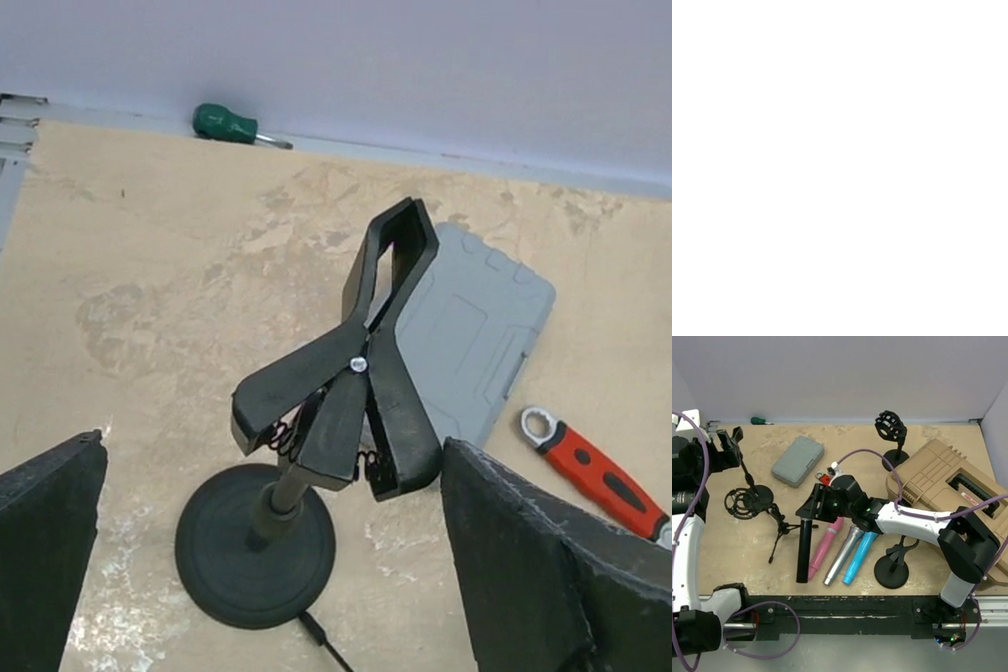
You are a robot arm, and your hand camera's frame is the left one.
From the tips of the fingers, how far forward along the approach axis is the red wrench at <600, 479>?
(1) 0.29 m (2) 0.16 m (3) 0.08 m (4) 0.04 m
(2) 0.16 m
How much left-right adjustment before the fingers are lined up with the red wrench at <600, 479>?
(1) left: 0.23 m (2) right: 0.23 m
(2) right: 0.23 m
